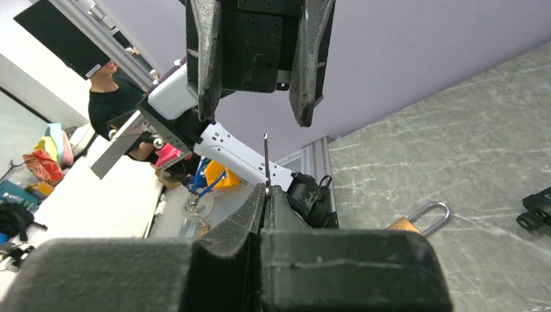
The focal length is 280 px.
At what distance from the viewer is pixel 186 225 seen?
982mm

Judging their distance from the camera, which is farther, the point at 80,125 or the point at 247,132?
the point at 80,125

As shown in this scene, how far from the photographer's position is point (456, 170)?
0.544 meters

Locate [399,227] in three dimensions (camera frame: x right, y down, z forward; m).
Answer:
(0.222, 0.135, 0.522)

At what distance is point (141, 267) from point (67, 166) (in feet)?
10.407

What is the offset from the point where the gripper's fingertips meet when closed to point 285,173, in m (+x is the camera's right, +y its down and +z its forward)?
(0.016, 0.019, 0.413)

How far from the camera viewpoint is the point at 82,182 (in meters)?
2.471

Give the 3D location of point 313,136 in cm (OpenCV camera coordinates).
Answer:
(10.0, -5.6, 85.9)

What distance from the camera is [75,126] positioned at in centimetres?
283.5

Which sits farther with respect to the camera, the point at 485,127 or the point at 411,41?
the point at 411,41

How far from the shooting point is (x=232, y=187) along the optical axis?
96.7cm

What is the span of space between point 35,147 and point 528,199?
133.93 inches

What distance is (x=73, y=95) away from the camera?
2756mm

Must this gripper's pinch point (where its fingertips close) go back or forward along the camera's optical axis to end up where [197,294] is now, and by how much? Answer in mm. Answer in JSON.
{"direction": "back", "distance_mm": 113}

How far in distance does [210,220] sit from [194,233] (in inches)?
2.59

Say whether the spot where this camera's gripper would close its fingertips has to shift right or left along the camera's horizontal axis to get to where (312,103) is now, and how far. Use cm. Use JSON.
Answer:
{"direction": "right", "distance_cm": 2.1}

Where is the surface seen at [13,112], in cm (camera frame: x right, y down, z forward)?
(-245.2, -38.5, 256.6)

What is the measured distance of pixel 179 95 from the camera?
43.8cm

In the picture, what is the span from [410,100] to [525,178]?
1.160 feet

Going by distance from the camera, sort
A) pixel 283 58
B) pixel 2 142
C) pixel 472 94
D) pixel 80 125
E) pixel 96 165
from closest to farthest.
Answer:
pixel 283 58
pixel 472 94
pixel 96 165
pixel 2 142
pixel 80 125

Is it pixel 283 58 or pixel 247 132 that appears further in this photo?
pixel 247 132

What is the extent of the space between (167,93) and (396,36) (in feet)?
1.733

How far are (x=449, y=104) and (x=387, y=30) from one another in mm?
229

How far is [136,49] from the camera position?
75.1 cm

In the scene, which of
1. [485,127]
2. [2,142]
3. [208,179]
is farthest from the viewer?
[2,142]

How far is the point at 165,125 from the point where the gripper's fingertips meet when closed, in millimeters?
404

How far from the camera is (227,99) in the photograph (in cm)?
78.7
